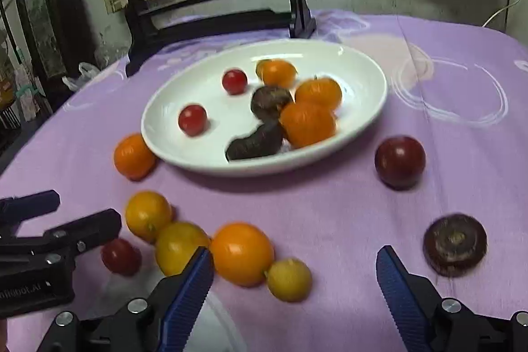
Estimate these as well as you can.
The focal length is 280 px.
A person stands across from the camera looking straight at it. To that person, is the small yellow fruit near (289, 279) on the left or right side of the red tomato near (121, 256)? Answer: Left
Bucketing x into two bins where bin 0 is the left half, which does the part of the white oval plate near (169, 137) fall in, column 0 or column 1? Answer: Column 0
Measuring horizontal pixel position from the image's left edge, is the small yellow fruit near (289, 279) nearer to that edge than the red tomato near (121, 256)? Answer: No
